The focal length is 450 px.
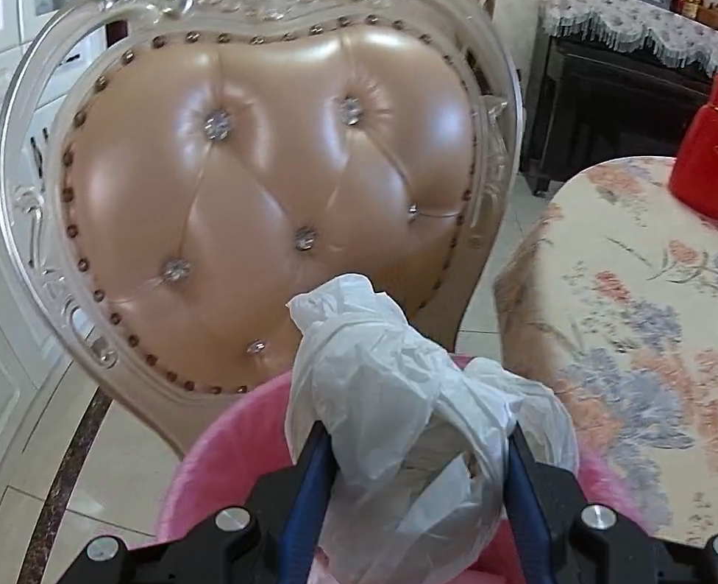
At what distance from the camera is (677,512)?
21.1cm

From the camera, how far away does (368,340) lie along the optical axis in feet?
0.376

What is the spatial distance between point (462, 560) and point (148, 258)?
13.86 inches

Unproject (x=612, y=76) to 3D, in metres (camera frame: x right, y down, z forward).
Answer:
(1.236, -1.122, 1.853)

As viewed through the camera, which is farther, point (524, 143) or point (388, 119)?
point (524, 143)

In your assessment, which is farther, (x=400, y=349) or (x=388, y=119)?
(x=388, y=119)

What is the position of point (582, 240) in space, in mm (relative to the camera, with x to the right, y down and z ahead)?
(249, -61, 465)

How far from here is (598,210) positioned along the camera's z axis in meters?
0.529

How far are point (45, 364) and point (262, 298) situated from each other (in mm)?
1190

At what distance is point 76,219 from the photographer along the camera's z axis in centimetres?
32.3

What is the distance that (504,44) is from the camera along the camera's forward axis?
43.6 cm

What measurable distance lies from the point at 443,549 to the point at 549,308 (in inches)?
12.42

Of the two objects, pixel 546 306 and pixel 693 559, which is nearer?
pixel 693 559

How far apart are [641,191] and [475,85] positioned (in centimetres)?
34.8

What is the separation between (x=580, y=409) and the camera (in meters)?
0.285

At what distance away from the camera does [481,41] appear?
0.433 meters

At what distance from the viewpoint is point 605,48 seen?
1.876 metres
